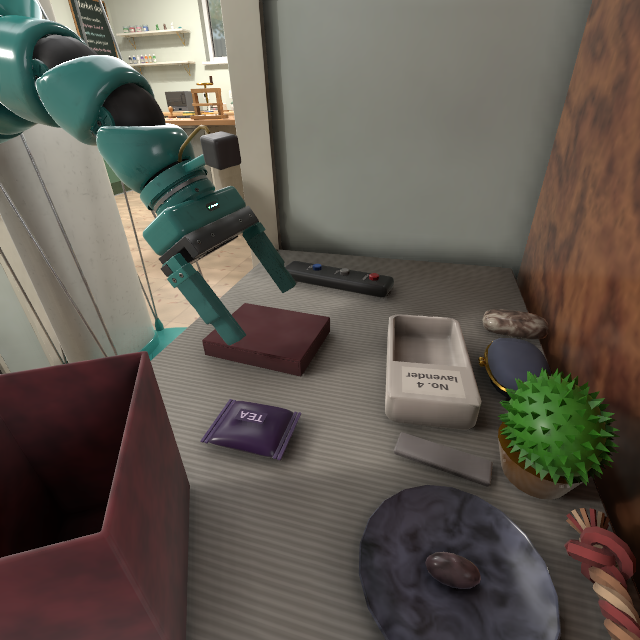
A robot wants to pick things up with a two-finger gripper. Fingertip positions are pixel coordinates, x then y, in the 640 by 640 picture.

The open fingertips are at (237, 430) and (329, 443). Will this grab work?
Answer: No

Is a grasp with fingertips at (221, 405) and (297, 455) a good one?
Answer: Yes

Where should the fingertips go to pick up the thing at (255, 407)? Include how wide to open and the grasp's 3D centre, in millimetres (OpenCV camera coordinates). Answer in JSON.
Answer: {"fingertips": [[211, 415], [300, 447]], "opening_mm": 86, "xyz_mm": [-55, 91, 307]}

